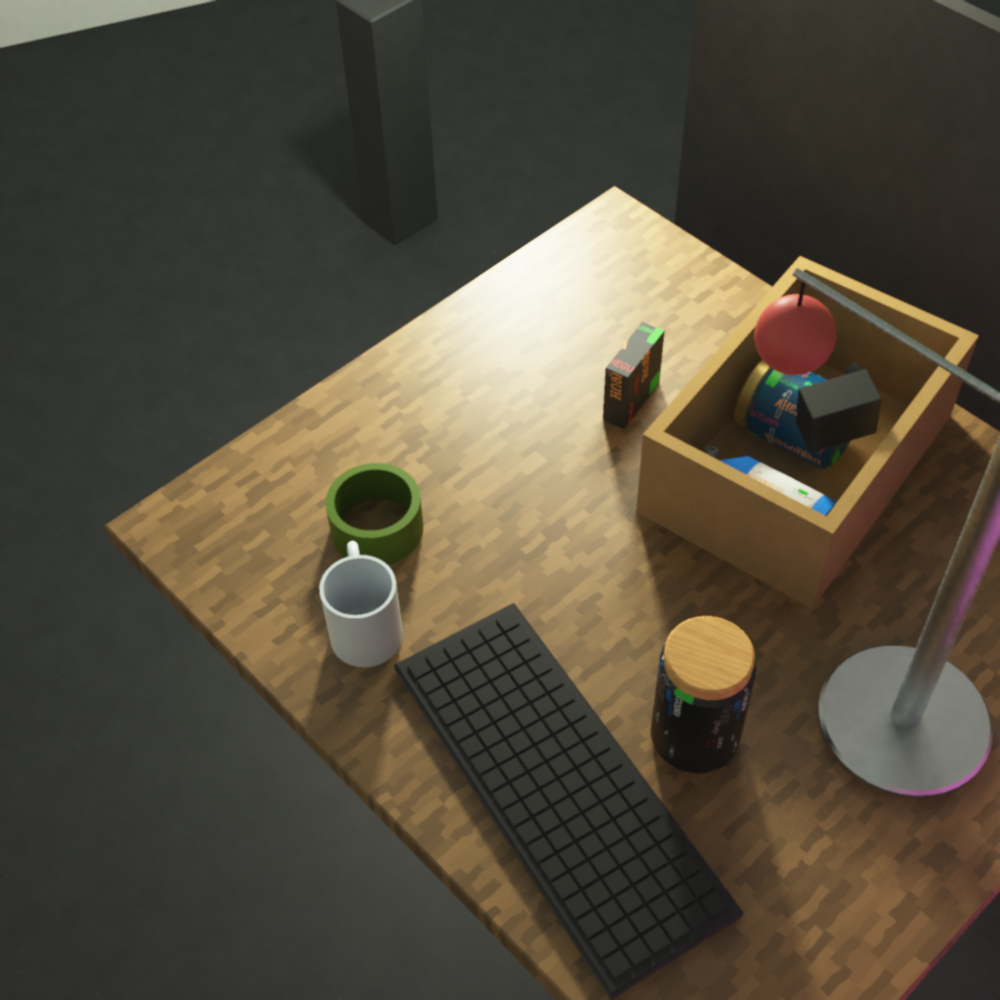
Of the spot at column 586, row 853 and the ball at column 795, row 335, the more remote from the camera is the spot at column 586, row 853.
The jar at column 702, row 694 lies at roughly one hundred fourteen centimetres from the camera.
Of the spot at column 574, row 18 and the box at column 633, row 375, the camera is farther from the spot at column 574, row 18.
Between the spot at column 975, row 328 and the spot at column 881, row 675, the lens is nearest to the spot at column 881, row 675.
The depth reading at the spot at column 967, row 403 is one hundred sixty-nine centimetres.
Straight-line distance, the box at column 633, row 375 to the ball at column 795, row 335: forty-six centimetres.
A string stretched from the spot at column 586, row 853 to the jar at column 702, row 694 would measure seventeen centimetres.
